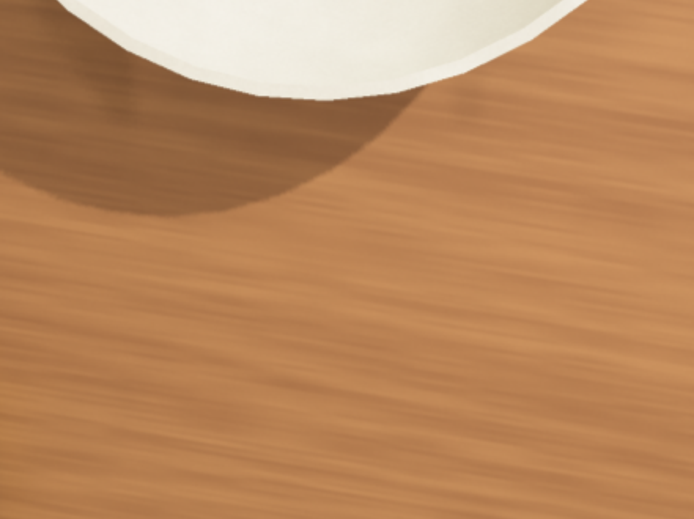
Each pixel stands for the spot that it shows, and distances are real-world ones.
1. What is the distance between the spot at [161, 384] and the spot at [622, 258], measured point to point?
149 mm
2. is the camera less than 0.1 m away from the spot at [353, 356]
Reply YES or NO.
NO
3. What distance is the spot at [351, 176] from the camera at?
224 mm
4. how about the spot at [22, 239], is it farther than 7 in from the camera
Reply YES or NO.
YES
